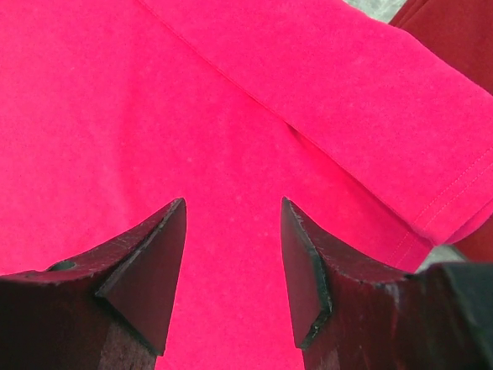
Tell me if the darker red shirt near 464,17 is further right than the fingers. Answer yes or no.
yes
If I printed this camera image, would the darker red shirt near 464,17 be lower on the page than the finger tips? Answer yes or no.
No.
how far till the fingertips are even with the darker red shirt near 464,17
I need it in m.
Close to 0.134 m.
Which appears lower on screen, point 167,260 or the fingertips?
In the 2D image, point 167,260 appears lower than the fingertips.
